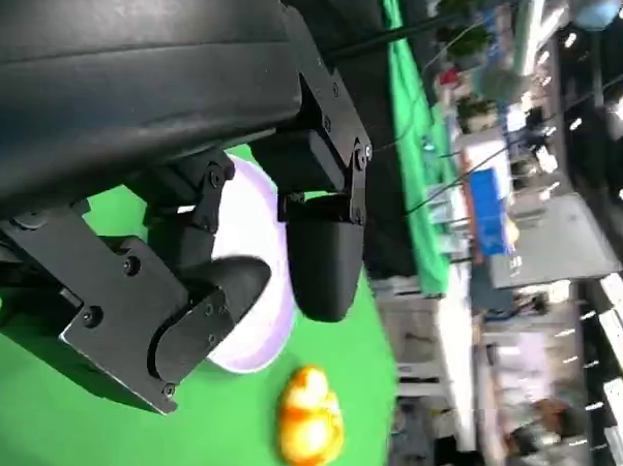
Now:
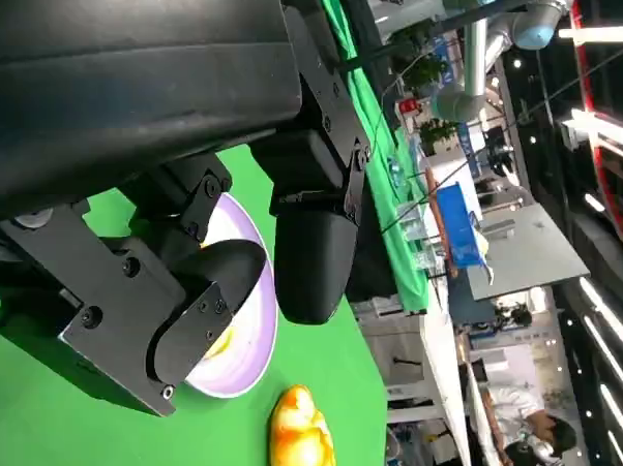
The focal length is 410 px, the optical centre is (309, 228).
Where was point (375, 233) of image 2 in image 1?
[399, 213]
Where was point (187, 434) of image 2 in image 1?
[202, 407]
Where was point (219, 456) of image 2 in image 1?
[231, 429]
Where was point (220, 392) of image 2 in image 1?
[238, 367]
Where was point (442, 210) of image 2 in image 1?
[473, 194]
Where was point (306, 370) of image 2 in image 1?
[321, 349]
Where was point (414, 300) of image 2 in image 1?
[433, 283]
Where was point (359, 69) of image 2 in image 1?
[403, 40]
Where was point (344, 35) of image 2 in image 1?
[390, 1]
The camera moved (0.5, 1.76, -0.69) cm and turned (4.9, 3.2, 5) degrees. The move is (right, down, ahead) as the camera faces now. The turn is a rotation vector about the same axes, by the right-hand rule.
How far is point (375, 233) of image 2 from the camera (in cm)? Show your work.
In image 1: (399, 213)
Lens distortion: small
Without the rotation = (399, 213) rotated by (-4.9, -3.2, -5) degrees = (375, 241)
Disparity in y = 241 - 233 = 8 px, too small to triangulate
Estimated depth: about 95.8 cm
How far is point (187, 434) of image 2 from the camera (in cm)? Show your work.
In image 1: (202, 407)
Lens distortion: small
Without the rotation = (202, 407) rotated by (-4.9, -3.2, -5) degrees = (191, 464)
Disparity in y = 464 - 434 = 30 px
Pixels from centre = 464 - 228 = 236 px
Depth = (focal length * move down - pixels from centre * move ahead) / disparity = (410 * 1.76 - 236 * (-0.69)) / 30 = (721.6 - (-162.84)) / 30 = 884.44 / 30 = 29.5 cm
